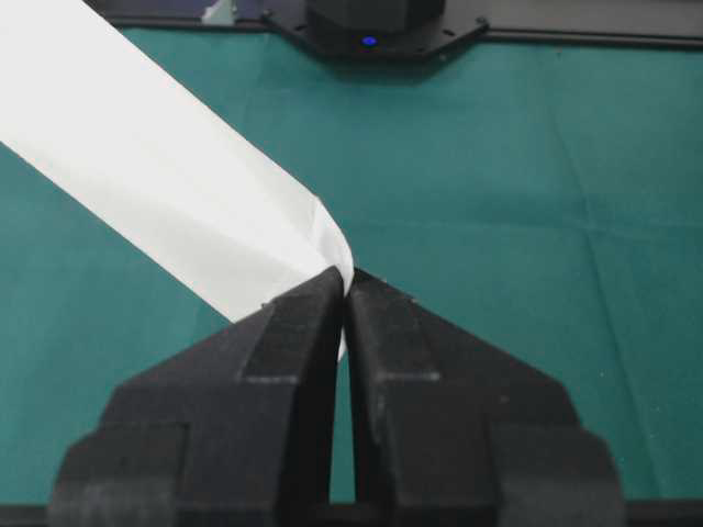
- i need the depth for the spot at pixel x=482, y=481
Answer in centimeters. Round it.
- It's roughly 8 cm from the lens.
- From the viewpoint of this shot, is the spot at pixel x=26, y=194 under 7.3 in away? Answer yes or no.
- no
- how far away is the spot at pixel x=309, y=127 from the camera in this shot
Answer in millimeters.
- I'd say 400 mm.
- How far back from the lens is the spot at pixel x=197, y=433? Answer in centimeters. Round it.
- About 8 cm.
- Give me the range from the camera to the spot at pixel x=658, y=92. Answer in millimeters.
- Roughly 440 mm.
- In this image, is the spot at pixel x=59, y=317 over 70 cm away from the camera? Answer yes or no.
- no
